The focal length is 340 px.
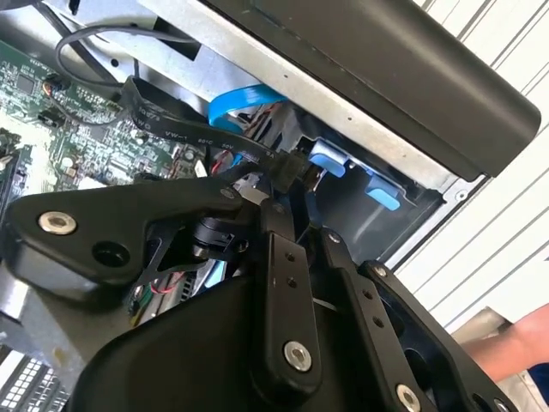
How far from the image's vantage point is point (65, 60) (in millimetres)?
262

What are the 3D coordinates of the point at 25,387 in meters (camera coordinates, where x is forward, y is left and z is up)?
(0.338, 0.250, -0.184)

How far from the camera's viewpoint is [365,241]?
19.2 centimetres

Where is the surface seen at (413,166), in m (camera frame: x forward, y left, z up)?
(0.135, -0.056, 0.015)

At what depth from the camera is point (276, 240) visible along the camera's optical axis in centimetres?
10.2

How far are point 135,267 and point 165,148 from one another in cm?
23.3

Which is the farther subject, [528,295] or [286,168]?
[528,295]

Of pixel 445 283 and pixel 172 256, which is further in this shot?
pixel 445 283

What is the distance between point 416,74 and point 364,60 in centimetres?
2.0

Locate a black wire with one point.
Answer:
(184, 129)

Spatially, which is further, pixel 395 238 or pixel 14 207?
pixel 395 238

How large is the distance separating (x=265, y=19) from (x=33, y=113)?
25.2 centimetres

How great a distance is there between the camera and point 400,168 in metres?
0.14

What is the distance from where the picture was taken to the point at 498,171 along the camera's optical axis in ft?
0.44

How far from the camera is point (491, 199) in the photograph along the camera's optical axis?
1.109 feet

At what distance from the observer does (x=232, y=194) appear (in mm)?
118

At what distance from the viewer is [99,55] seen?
26.3cm

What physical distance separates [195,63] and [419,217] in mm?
138
